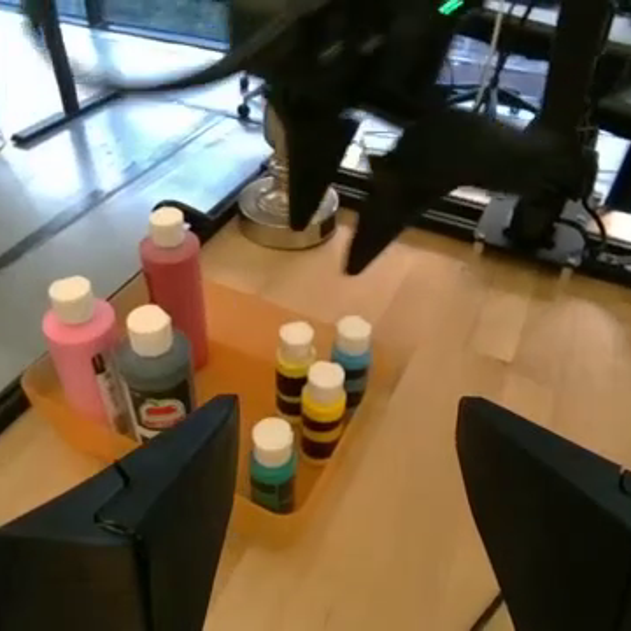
Only counting the approach direction, the orange tray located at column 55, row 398 is forward of the fingertip plane by 0.301 metres.
Right now, the dark grey bottle located at column 155, row 372 is 0.278 metres from the gripper tips.
Along the tool axis, the tall pink bottle located at column 174, row 279 sits beyond the tool tip by 0.355 metres.
From the end effector fingertips to the shorter pink bottle located at column 79, row 351 it is 0.322 metres.
Aligning the TCP with the tall pink bottle located at column 174, row 279 requires a shift to the left.
Compared with the jaws, the orange tray is off to the left.
